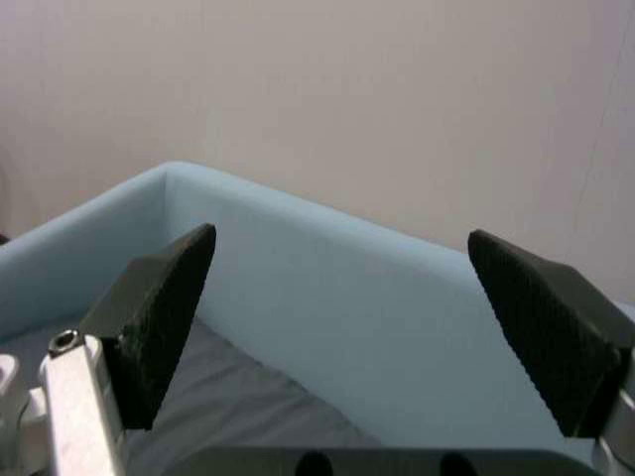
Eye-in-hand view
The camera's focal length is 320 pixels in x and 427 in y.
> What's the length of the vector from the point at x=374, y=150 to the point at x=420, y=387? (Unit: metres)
Somewhere around 0.477 metres.
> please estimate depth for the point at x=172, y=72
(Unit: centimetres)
I'd say 119.6 centimetres.
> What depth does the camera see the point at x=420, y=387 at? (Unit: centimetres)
74.0 centimetres, roughly.
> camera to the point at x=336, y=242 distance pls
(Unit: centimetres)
Its depth is about 82.1 centimetres.
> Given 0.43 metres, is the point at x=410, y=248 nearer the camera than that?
nope
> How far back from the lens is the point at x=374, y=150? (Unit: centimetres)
It's roughly 89.8 centimetres from the lens.
